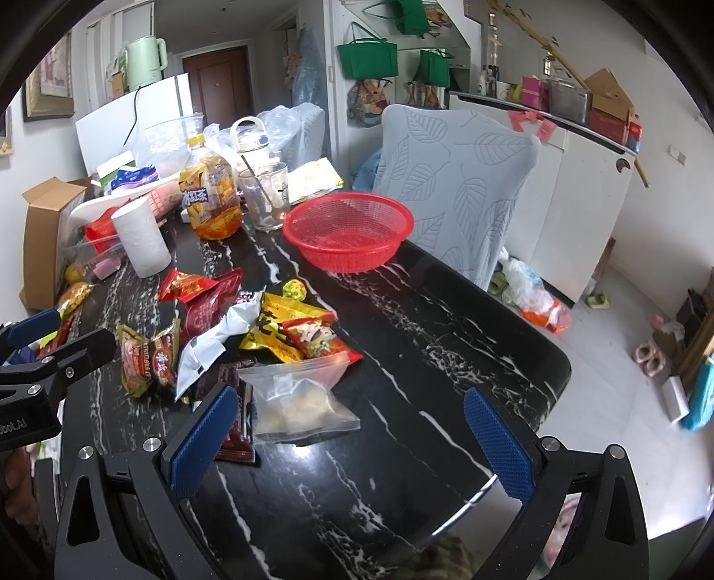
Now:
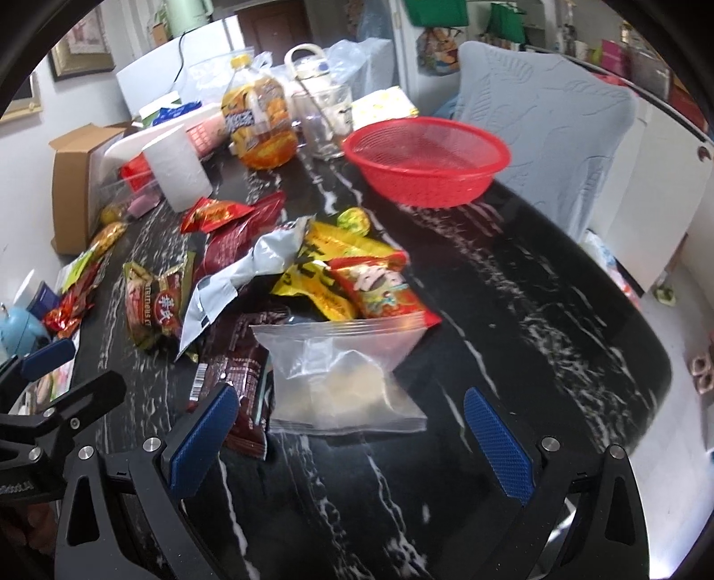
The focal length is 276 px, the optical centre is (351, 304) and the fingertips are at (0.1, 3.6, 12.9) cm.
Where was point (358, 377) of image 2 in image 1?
[311, 395]
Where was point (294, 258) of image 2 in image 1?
[256, 322]
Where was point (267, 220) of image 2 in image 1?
[230, 292]
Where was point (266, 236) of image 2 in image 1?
[234, 306]
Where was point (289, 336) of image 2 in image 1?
[263, 374]
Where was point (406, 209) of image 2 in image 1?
[333, 275]
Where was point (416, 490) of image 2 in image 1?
[362, 469]
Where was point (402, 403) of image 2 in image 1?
[343, 411]
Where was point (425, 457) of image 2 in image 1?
[364, 446]
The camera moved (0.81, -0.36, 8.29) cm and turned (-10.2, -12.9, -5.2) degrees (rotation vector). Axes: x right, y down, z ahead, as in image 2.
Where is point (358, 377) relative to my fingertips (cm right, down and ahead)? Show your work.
In image 1: (311, 395)
Lens distortion: too large to triangulate
Depth by eye ≈ 13.6 cm
Right of the camera = (x − centre x) × depth / focal length = (358 − 351) × 13.6 / 276 = 0.3 cm
Down from the camera = (y − centre y) × depth / focal length = (377 − 304) × 13.6 / 276 = 3.6 cm
From the fingertips = (right, down, depth) − fingertips = (0.3, 3.6, 13.6) − (0.1, 3.6, 12.9) = (0.2, 0.0, 0.7) cm
Would closing now pinch that exact spot? maybe
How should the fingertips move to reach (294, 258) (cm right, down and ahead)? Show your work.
In image 1: (256, 322)
Lens distortion: too large to triangulate
Depth by eye ≈ 19.1 cm
Right of the camera ≈ -4.1 cm
Down from the camera ≈ -3.3 cm
From the fingertips = (right, down, depth) − fingertips = (-4.1, -3.3, 19.1) − (0.1, 3.6, 12.9) = (-4.2, -6.9, 6.2) cm
Would closing now pinch that exact spot? no
